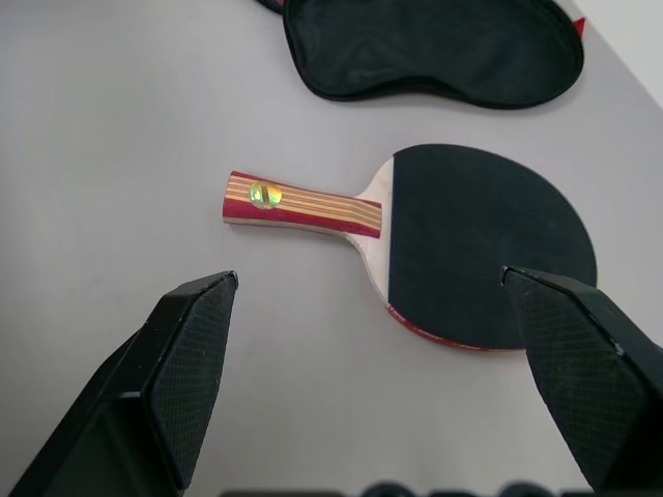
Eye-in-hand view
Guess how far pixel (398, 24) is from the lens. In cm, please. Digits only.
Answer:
35.6
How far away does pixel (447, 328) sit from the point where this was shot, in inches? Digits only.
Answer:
9.5
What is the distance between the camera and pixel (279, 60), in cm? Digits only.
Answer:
32.5
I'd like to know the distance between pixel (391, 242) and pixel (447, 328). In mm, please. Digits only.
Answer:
62
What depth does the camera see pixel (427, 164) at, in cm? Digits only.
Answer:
29.3
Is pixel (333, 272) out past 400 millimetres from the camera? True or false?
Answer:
false
